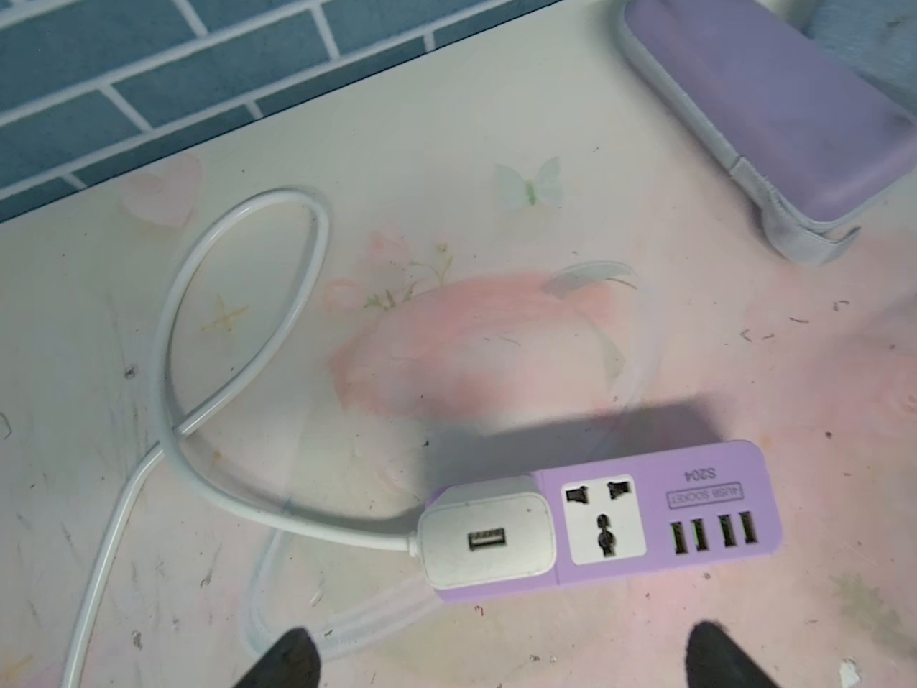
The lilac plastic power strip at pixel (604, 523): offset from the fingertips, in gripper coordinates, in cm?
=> 4.7 cm right; 7.2 cm down; 10.1 cm forward
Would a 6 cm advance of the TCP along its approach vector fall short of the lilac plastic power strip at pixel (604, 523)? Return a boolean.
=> True
